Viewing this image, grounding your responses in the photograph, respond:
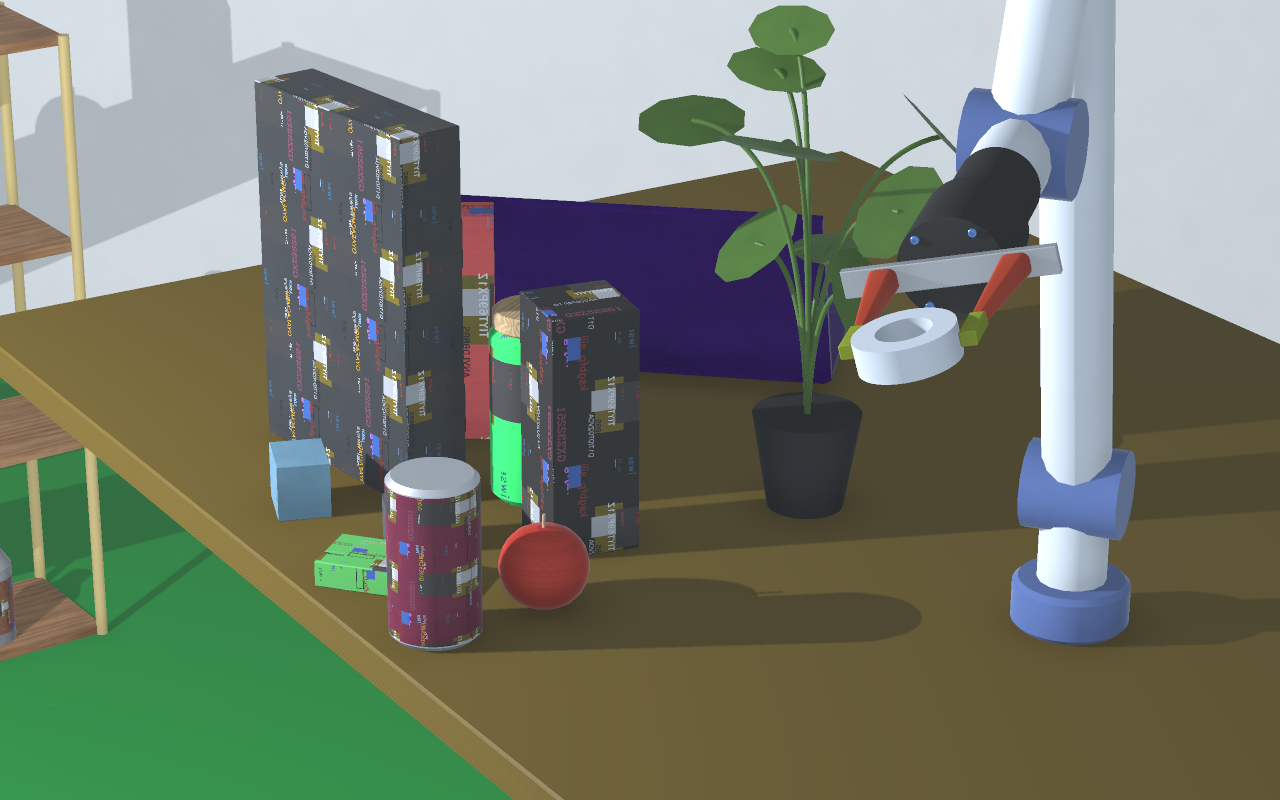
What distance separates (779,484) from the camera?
2429 millimetres

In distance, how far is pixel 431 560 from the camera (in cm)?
219.5

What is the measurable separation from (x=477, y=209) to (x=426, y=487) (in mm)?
400

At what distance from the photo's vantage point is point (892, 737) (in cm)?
211.1

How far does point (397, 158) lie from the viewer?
2.35 metres

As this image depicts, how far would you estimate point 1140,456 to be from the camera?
8.372ft

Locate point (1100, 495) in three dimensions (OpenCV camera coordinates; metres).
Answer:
(0.316, 0.065, 2.198)

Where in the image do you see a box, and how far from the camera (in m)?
(360, 273), 2.426 m

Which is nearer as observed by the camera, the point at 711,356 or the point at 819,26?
the point at 819,26

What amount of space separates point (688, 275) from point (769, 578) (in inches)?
14.13

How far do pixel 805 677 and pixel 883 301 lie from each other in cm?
46.4

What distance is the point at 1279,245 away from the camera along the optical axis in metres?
4.64

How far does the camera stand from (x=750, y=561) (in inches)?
93.11

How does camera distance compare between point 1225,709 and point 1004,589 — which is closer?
point 1225,709

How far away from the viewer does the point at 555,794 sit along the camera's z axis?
203.9 centimetres

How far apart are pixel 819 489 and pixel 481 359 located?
308 millimetres

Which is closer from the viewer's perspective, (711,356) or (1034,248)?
(1034,248)

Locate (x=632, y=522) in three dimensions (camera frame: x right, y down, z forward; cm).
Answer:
(-0.6, 9.1, 237.7)
